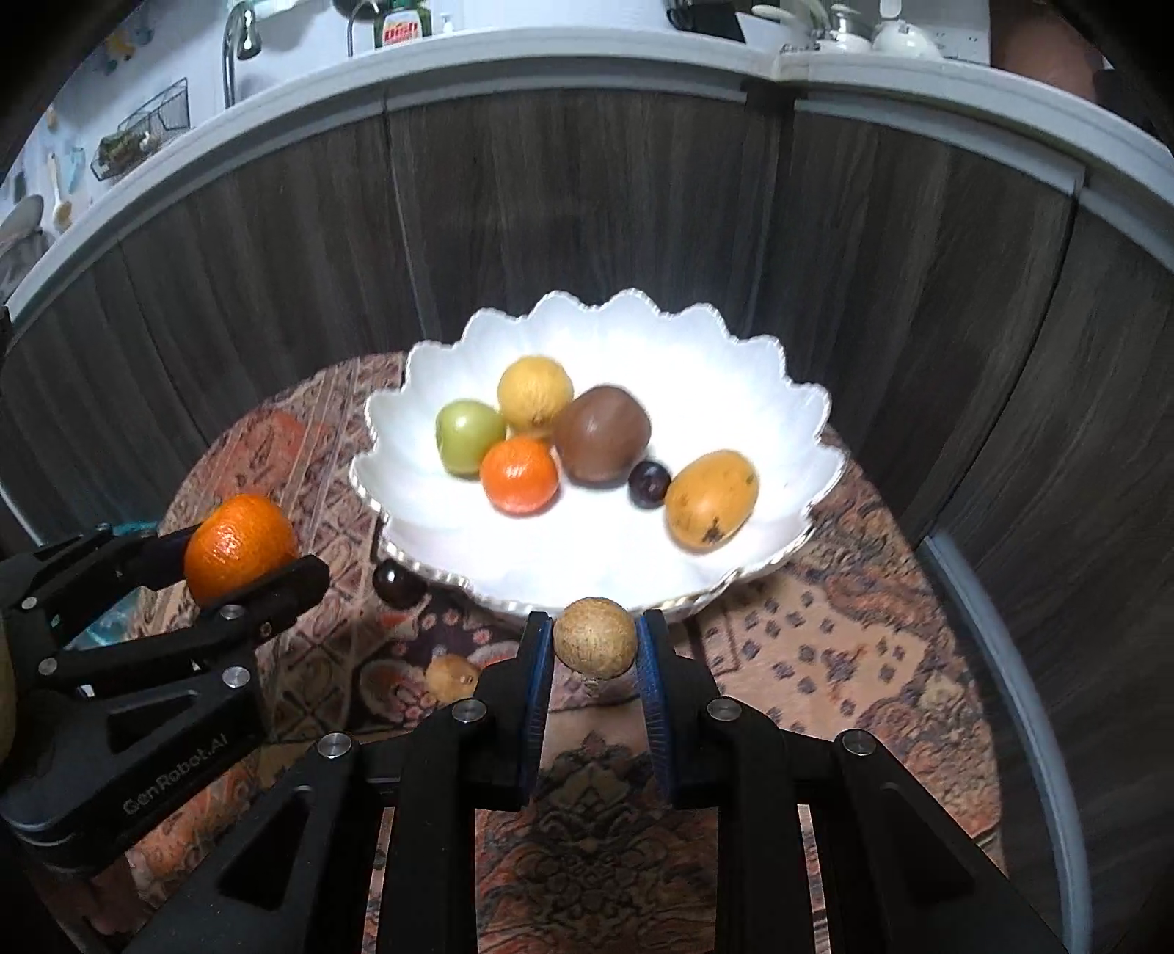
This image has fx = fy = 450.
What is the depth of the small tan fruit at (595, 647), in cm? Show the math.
Physical span ≈ 2.1 cm
Opposite edges: (595, 597), (595, 677)
Span in the image = 677 - 597 = 80 px
Depth = focal length · physical span / span in the image = 450 · 2.1 / 80 = 11.8 cm
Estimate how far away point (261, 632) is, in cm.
9.7
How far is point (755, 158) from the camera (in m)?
0.402
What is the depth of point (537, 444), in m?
0.261
